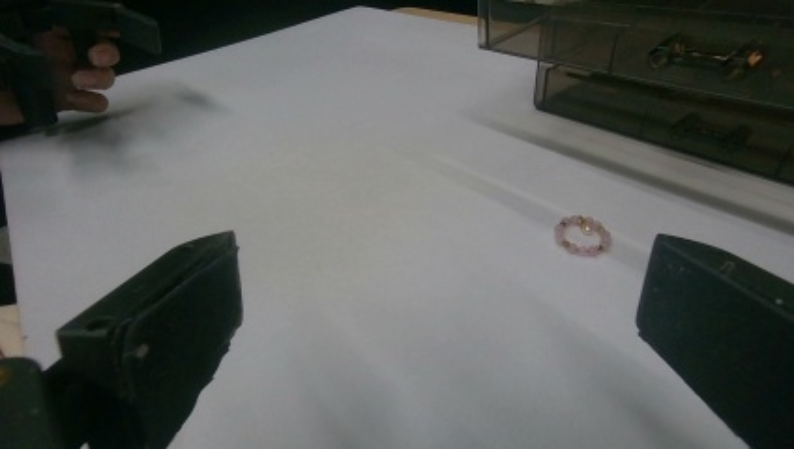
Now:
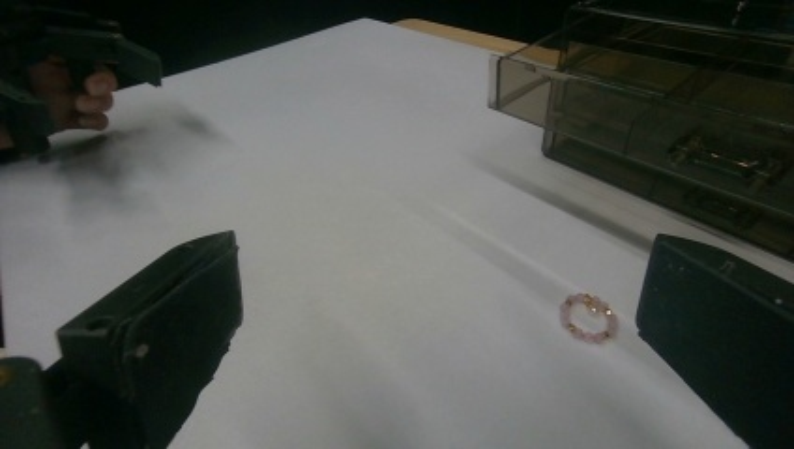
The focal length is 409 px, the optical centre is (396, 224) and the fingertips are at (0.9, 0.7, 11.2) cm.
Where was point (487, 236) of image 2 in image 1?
[483, 176]
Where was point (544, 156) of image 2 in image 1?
[536, 109]
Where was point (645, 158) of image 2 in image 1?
[629, 72]
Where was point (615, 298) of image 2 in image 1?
[608, 218]
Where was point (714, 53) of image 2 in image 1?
out of view
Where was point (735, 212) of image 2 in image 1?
[721, 138]
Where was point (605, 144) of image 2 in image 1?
[592, 65]
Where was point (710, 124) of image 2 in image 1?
[691, 28]
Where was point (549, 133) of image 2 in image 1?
[541, 74]
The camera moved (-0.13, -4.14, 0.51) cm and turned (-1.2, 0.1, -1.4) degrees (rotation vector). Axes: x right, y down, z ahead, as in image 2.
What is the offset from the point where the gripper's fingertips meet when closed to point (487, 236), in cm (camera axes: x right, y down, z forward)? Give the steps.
In image 1: (483, 176)
Lens distortion: small
With the camera's turn undone = (483, 176) rotated by (1.2, -0.1, 1.4) degrees = (484, 169)
Disparity in y = 169 - 236 = -67 px
Pixels from centre = 169 - 224 = -55 px
Depth = (focal length * move down - pixels from centre * move ahead) / disparity = (409 * (-4.14) - (-55) * 0.51) / (-67) = (-1693.26 - (-28.05)) / (-67) = -1665.21 / (-67) = 24.9 cm
Right of the camera = (x - centre x) * depth / focal length = (487 - 396) * 24.9 / 409 = 5.5 cm
Down from the camera = (y - centre y) * depth / focal length = (236 - 224) * 24.9 / 409 = 0.7 cm
From the fingertips = (right, down, depth) - fingertips = (5.5, 0.7, 24.9) - (0.9, 0.7, 11.2) = (4.6, 0.0, 13.7) cm
Between the fingers? no
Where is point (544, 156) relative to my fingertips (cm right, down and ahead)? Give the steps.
In image 1: (536, 109)
Lens distortion: small
With the camera's turn undone = (536, 109) rotated by (1.2, -0.1, 1.4) degrees = (539, 103)
Disparity in y = 103 - 156 = -53 px
Pixels from centre = 103 - 224 = -121 px
Depth = (focal length * move down - pixels from centre * move ahead) / disparity = (409 * (-4.14) - (-121) * 0.51) / (-53) = (-1693.26 - (-61.71)) / (-53) = -1631.55 / (-53) = 30.8 cm
Right of the camera = (x - centre x) * depth / focal length = (544 - 396) * 30.8 / 409 = 11.1 cm
Down from the camera = (y - centre y) * depth / focal length = (156 - 224) * 30.8 / 409 = -5.1 cm
From the fingertips = (right, down, depth) - fingertips = (11.1, -5.1, 30.8) - (0.9, 0.7, 11.2) = (10.2, -5.8, 19.6) cm
Between the fingers? no
